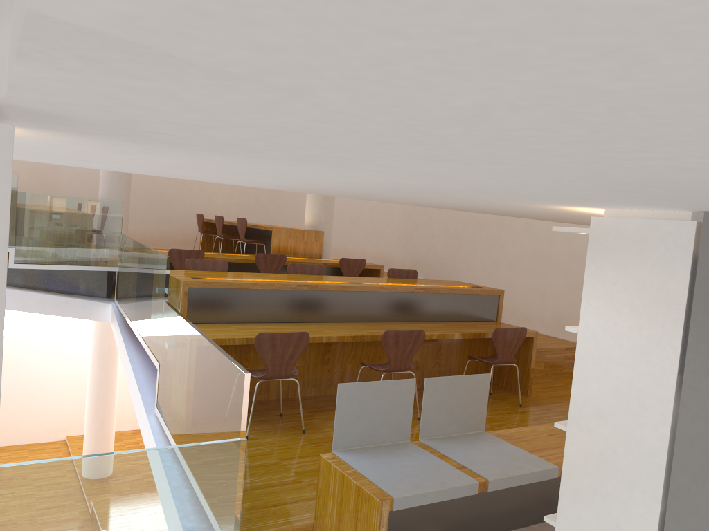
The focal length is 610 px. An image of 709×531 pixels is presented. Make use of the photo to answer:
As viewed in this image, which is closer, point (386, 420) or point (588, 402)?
point (588, 402)

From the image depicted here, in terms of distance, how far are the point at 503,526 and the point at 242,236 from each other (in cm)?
590

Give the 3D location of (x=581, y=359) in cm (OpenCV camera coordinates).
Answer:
(74, 30, 199)

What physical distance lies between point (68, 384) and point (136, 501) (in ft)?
29.9

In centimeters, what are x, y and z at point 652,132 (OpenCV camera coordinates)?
(30, -14, 63)

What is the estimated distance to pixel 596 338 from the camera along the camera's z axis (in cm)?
195

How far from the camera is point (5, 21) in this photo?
775mm

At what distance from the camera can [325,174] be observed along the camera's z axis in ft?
5.17

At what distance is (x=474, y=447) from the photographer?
3158 millimetres

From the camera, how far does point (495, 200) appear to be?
81.0 inches

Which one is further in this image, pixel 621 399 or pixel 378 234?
pixel 378 234

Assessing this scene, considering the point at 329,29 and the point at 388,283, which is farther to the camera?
the point at 388,283

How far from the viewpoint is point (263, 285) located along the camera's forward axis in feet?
15.5

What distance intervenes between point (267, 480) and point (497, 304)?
338 cm

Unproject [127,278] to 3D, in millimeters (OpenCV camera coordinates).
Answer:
(-2315, 131, 6269)

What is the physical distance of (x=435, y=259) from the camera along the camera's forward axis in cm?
924

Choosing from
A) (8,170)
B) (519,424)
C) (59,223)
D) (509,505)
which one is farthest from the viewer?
(59,223)

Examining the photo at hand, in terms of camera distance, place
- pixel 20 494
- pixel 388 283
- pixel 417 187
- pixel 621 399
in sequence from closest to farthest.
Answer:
pixel 417 187, pixel 621 399, pixel 20 494, pixel 388 283

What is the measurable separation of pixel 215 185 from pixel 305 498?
8.98m

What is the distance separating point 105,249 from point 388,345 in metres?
4.14

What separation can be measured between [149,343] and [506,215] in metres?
3.03

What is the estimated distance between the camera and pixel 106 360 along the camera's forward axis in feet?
29.2

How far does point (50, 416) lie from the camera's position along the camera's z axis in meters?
10.4
